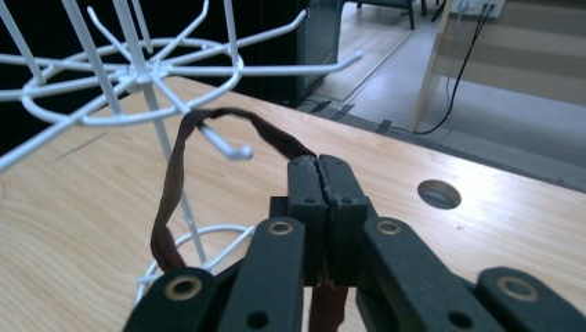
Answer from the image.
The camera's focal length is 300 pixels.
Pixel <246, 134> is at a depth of 46 cm.
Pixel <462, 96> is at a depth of 190 cm.
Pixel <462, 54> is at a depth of 126 cm.
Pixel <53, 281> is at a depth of 28 cm.
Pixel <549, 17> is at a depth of 105 cm.
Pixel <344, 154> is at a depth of 42 cm.
